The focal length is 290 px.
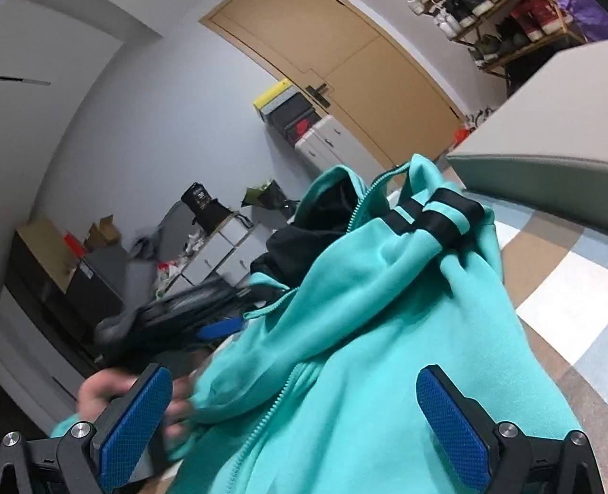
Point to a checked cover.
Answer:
[572,284]

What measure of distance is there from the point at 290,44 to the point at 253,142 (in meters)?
0.778

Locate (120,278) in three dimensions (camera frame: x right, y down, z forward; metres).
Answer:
(-1.301, 0.192, 1.778)

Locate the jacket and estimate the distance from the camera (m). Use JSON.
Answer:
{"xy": [382, 332], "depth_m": 0.193}

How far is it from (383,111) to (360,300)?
1.929 meters

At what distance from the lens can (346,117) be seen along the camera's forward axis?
1.817m

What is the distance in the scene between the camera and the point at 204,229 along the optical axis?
1.683 metres

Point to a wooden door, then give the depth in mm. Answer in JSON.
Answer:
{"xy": [335, 47], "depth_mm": 1683}

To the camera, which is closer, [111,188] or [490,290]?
[490,290]

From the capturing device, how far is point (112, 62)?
164.3 centimetres

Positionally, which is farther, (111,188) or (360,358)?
(111,188)

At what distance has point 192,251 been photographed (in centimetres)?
171.0

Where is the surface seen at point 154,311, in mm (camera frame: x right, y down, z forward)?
(-98, 41, 172)

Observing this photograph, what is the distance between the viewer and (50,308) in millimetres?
1758

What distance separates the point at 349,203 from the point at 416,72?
75.17 inches

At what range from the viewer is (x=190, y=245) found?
1.747 meters

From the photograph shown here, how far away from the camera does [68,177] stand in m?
1.877

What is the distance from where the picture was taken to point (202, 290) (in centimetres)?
18.2

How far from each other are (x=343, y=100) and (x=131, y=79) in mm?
1601

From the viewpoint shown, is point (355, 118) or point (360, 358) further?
point (355, 118)
